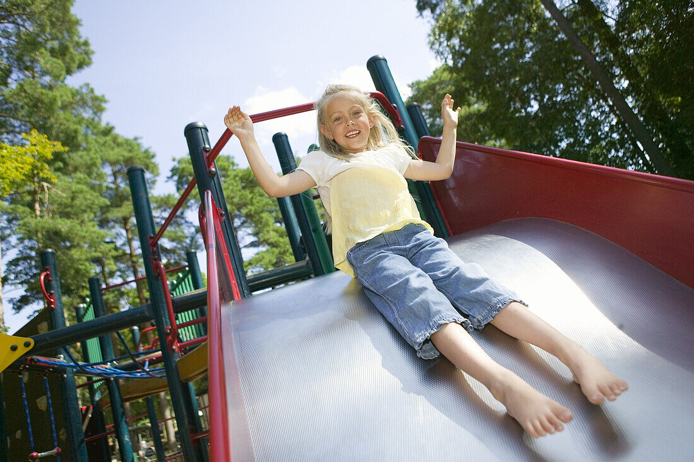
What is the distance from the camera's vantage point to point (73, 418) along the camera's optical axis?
14.0 feet

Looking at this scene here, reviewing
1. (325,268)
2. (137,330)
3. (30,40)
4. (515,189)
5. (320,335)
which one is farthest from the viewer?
(30,40)

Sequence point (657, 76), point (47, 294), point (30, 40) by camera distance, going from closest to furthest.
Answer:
point (47, 294) → point (657, 76) → point (30, 40)

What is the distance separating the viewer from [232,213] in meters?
20.1

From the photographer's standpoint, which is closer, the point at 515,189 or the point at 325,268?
the point at 515,189

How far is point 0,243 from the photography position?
14133mm

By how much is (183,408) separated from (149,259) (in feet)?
3.33

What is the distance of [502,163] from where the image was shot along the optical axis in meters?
2.22

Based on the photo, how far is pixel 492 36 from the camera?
12.4 m

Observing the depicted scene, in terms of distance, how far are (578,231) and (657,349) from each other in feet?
2.30

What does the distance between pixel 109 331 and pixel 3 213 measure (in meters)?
13.1

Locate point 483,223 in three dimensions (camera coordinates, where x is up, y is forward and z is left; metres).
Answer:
(0.03, 2.40, -0.65)

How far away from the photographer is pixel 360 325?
4.77 feet

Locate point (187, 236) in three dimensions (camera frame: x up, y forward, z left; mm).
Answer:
(-226, 19031, 6020)

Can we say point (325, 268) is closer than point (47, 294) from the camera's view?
Yes

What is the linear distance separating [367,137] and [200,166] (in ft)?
4.12

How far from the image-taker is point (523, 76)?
11789 mm

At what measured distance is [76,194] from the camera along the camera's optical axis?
15008 mm

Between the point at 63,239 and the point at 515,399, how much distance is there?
51.8 ft

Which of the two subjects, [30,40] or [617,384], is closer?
[617,384]

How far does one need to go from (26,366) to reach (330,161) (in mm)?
3242

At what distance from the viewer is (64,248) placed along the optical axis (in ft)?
47.1

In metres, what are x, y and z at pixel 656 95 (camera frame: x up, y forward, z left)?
(2.65, 9.89, -6.05)
